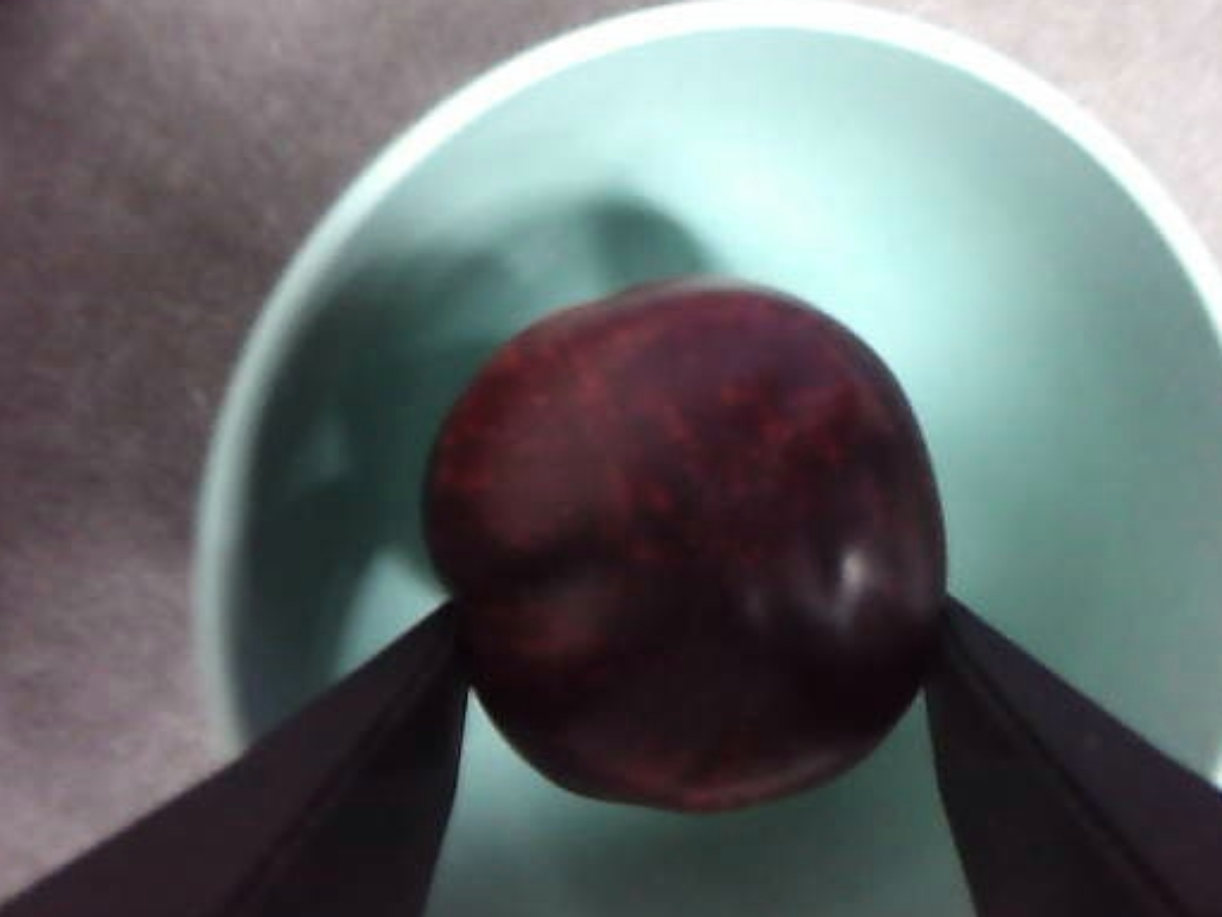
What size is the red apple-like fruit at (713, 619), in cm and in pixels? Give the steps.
Real span: about 5.5 cm
Opposite edges: (617, 297), (766, 796)
Span in the image = sqrt((766 - 617)^2 + (796 - 297)^2) = 521 px
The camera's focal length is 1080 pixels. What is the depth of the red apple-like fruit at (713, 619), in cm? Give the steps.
Distance = focal length * real span / span in the image = 1080 * 5.5 / 521 = 11.4 cm
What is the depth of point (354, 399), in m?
0.139
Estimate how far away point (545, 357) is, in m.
0.117
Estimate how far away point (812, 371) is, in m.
0.116
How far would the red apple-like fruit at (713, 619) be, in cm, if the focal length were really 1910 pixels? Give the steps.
Distance = focal length * real span / span in the image = 1910 * 5.5 / 521 = 20.2 cm
